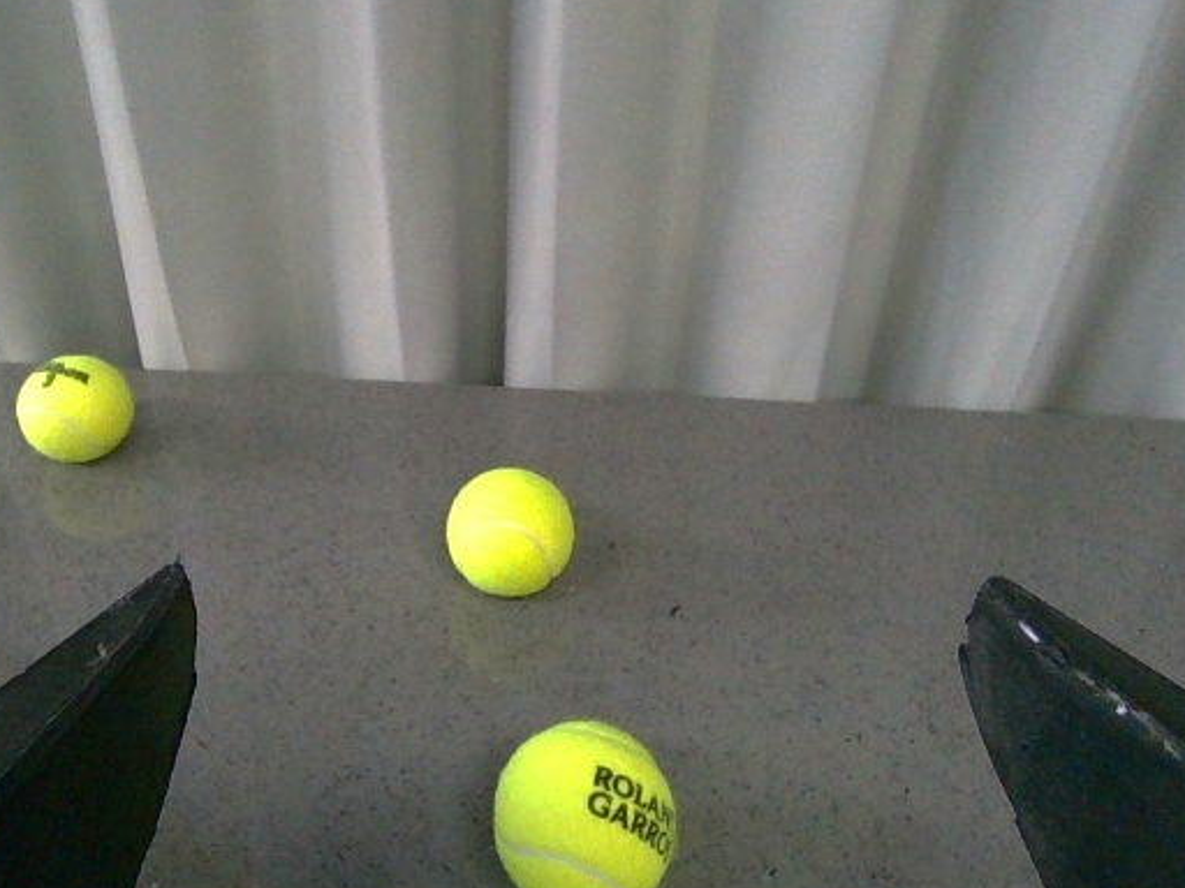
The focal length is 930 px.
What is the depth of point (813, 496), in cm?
57.7
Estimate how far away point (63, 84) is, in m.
0.626
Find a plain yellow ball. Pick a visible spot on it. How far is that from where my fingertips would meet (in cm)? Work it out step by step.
Where the fingertips would meet: pixel (561, 597), depth ≈ 10.0 cm
Plain yellow ball: pixel (75, 403), depth ≈ 56.7 cm
Ahead = object depth - fingertip depth = 56.7 - 10.0 = 46.7 cm
Right of the fingertips ≈ -26.3 cm
Down from the fingertips ≈ -1.4 cm
Distance = sqrt(ahead^2 + right^2 + down^2) = sqrt(46.7^2 + (-26.3)^2 + (-1.4)^2) = 53.6 cm
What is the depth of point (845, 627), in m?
0.478
